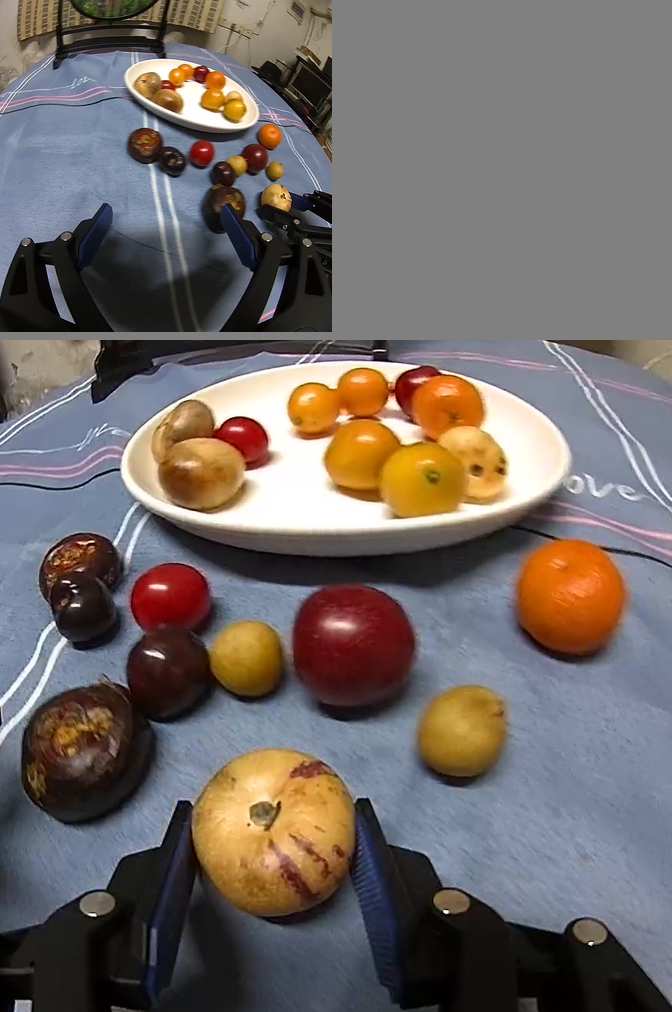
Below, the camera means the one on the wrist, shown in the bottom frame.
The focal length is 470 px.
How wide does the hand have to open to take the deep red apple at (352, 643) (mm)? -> 36mm, roughly.
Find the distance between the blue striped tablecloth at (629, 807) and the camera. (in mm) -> About 115mm.
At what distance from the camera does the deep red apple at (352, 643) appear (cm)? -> It's roughly 13.0cm from the lens.
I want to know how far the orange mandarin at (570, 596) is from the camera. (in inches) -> Roughly 5.4in from the viewpoint.
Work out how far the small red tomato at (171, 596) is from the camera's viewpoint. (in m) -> 0.172m or so.
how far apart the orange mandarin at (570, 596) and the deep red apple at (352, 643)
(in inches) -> Roughly 3.2in in a straight line.
